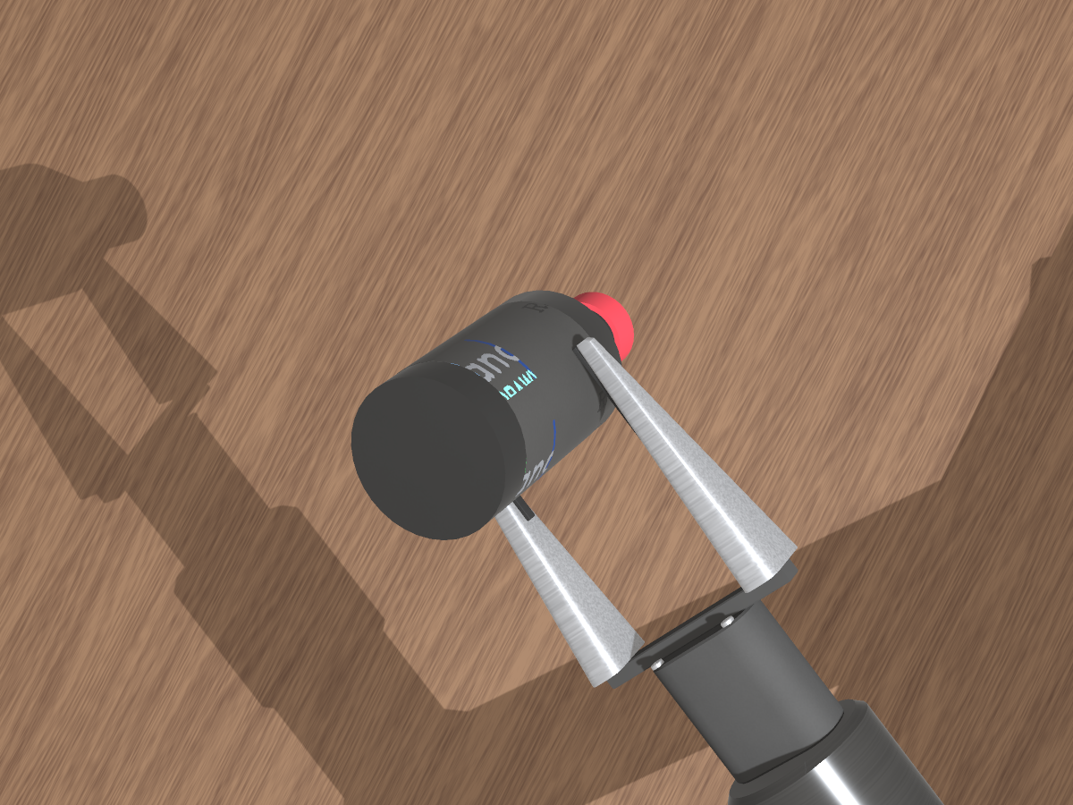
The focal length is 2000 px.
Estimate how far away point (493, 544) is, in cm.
162.2
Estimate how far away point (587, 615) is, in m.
0.707
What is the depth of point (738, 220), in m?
1.644
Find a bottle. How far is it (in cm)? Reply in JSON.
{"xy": [485, 412], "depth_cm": 62.7}
